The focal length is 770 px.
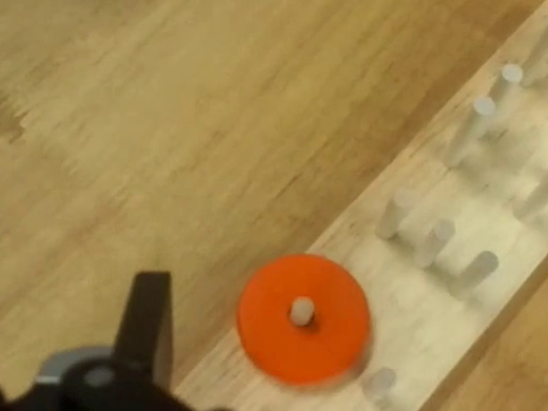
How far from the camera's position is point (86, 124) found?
26.2cm

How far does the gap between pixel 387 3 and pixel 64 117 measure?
0.407 feet

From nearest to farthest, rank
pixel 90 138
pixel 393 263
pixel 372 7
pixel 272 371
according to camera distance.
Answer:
pixel 272 371 < pixel 393 263 < pixel 90 138 < pixel 372 7

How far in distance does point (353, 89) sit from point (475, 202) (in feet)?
0.198

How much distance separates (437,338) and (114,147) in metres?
0.121

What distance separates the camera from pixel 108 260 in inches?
9.57

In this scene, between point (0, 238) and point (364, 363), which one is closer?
point (364, 363)

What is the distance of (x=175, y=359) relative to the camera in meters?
0.232

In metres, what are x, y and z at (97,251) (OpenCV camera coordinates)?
(-0.057, 0.015, 0.244)

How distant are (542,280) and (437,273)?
38 mm

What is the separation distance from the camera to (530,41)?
26.8 centimetres

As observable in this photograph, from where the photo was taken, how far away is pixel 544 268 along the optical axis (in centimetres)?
24.8

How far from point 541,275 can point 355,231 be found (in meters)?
0.061

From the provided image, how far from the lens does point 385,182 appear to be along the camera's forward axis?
245mm

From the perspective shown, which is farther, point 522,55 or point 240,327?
point 522,55

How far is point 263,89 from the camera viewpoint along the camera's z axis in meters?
0.270

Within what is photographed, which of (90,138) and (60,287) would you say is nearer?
(60,287)

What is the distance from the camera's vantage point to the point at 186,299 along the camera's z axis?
23.9cm

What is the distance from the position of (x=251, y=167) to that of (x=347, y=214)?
0.039 m

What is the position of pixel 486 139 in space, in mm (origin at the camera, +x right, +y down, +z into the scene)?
(68, -21, 252)

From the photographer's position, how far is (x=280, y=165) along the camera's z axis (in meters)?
0.259

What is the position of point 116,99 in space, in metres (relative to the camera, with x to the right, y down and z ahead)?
(-0.055, -0.037, 0.266)

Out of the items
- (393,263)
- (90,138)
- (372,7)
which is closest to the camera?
(393,263)
